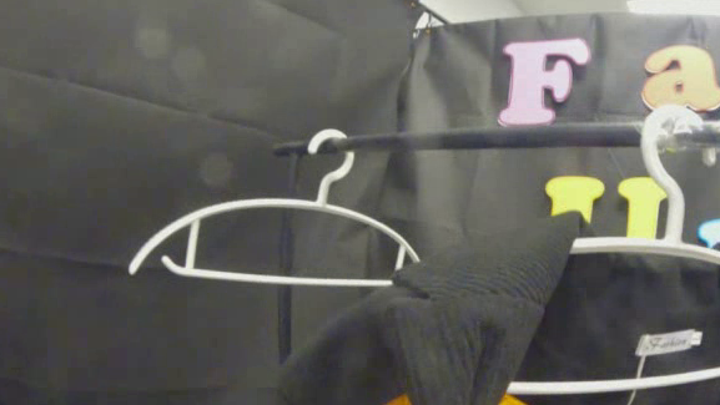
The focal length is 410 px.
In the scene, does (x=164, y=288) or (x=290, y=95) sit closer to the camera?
(x=164, y=288)

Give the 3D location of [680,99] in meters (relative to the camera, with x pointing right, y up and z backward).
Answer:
(0.852, 0.319, -0.784)

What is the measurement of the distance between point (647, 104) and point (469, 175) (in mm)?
575

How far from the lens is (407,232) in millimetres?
1137

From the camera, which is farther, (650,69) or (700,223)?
(650,69)

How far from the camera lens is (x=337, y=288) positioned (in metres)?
1.120

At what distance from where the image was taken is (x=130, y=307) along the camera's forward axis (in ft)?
2.524

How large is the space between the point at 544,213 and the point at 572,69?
20.52 inches

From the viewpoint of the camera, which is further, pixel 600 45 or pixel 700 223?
pixel 600 45

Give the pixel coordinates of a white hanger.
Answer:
[671, 213]

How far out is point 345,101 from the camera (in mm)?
1212

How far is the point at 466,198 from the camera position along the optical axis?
1112mm

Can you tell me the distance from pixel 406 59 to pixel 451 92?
263mm

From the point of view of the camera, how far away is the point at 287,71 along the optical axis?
1.088 metres

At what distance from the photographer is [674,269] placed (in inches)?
8.08

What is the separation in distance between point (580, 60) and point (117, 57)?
1.277 m

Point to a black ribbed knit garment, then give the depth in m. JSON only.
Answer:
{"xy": [459, 328], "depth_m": 0.118}

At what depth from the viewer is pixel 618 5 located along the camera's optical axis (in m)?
2.231

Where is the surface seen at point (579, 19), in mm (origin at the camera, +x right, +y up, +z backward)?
(689, 689, -1026)
